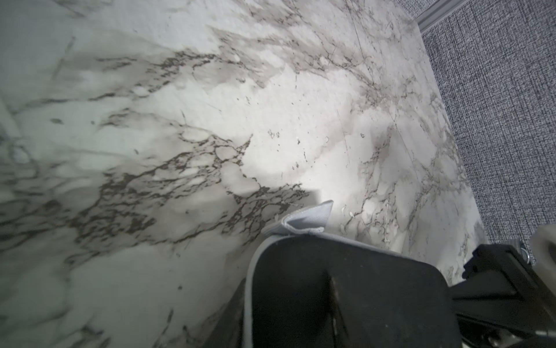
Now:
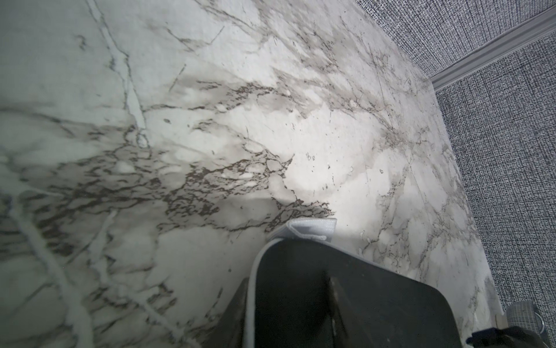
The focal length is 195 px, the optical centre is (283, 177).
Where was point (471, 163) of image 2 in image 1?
[461, 110]
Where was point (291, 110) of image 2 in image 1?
[243, 81]
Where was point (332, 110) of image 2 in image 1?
[297, 72]
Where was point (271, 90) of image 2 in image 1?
[212, 58]
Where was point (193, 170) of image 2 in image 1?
[109, 179]
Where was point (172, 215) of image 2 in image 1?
[86, 243]
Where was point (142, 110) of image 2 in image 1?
[12, 111]
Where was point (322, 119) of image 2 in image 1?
[285, 86]
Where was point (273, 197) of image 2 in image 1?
[228, 190]
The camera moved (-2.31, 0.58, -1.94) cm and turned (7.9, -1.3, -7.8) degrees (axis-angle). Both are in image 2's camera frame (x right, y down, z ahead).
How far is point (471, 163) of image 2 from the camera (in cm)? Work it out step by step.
Same point in image 1: (461, 110)
Lens distortion: small
Without the rotation = (461, 110) rotated by (-7.9, 1.3, 7.8) degrees = (470, 162)
Shift in x = 470 − 471 = -1 px, too small to triangulate
Estimated depth ≈ 56.6 cm
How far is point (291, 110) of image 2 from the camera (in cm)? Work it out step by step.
Same point in image 1: (243, 81)
Lens distortion: small, but non-square pixels can throw off triangulation
Estimated depth ≈ 15.9 cm
